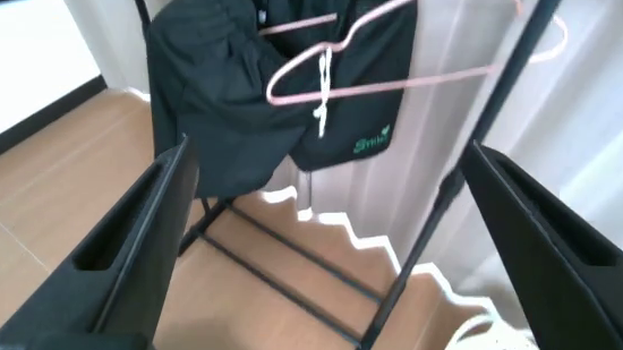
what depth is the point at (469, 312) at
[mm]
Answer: About 1257 mm.
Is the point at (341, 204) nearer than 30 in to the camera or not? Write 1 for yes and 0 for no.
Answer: 0
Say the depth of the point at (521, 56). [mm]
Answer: About 404 mm.
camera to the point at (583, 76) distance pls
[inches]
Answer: About 25.2 in.
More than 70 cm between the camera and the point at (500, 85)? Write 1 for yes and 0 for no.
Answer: 0
